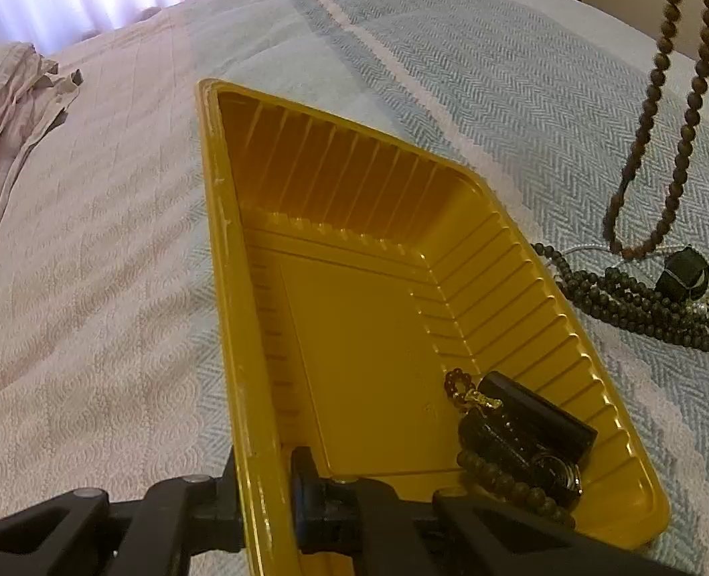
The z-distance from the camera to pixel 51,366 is 30.5 cm.
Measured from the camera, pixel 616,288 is 33.2 cm away.
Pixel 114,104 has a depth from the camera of 67.9 cm.
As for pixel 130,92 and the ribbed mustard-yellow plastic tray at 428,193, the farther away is pixel 130,92.
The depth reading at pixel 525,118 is 49.9 cm.
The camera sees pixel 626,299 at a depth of 32.5 cm.
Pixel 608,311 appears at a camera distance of 31.6 cm.
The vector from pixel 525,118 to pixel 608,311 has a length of 27.0 cm.
